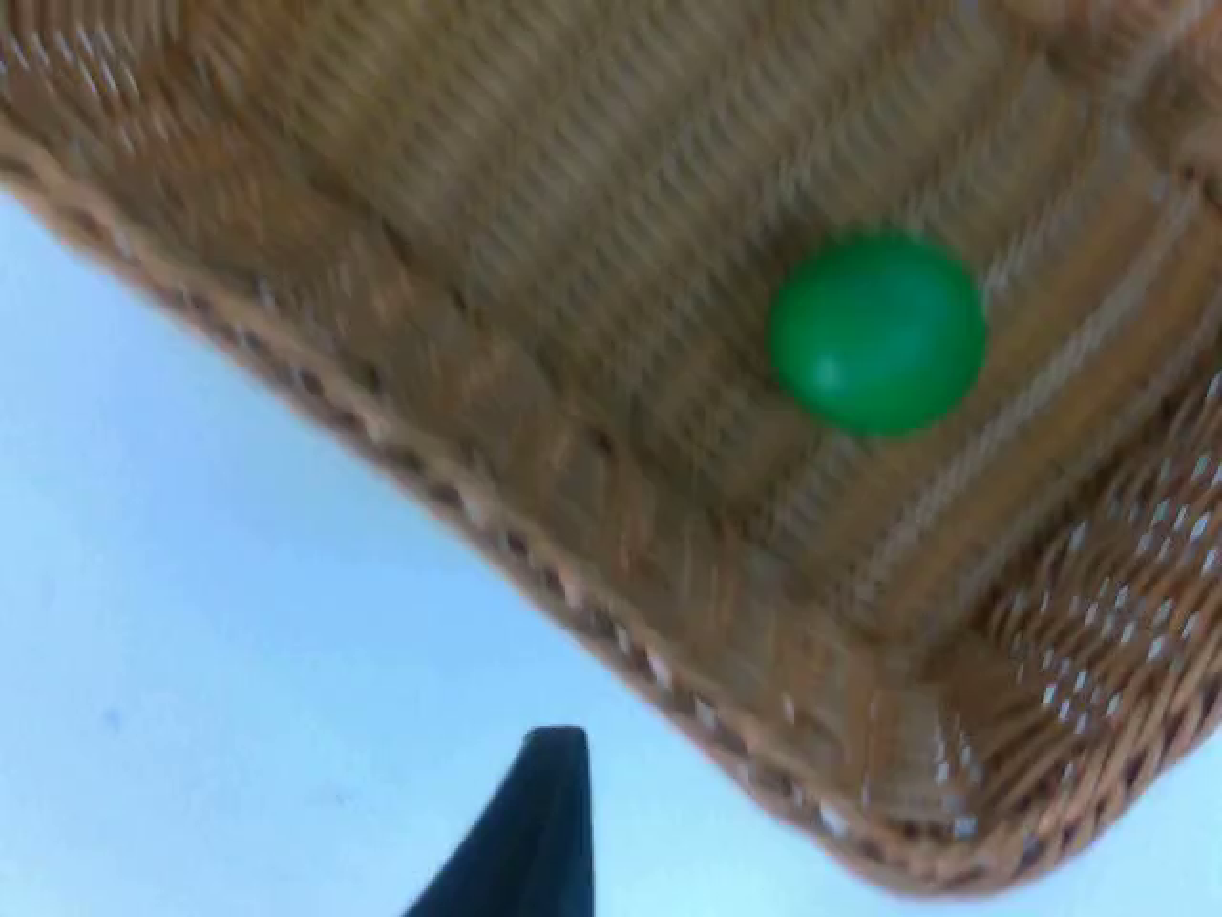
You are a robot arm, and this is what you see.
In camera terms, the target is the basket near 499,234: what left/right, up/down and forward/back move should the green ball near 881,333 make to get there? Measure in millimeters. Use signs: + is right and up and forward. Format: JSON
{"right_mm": -79, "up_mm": 25, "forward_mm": 26}
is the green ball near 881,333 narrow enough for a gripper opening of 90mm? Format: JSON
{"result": true}
